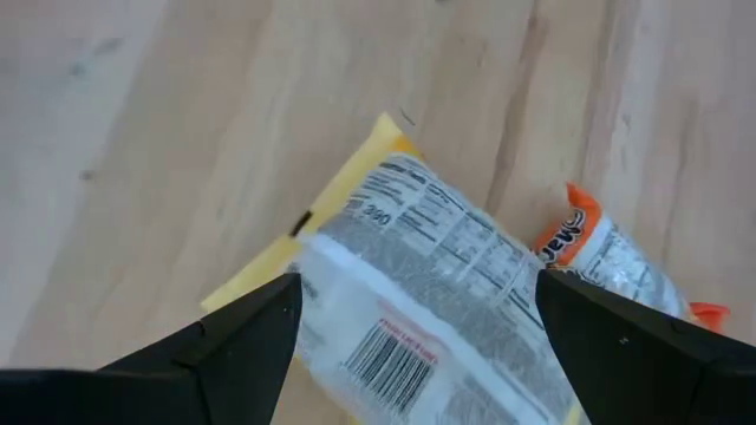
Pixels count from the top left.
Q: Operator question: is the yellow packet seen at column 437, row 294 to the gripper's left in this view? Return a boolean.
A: false
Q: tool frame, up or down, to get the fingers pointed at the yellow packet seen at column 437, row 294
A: down
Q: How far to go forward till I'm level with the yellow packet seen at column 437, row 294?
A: 0.030 m
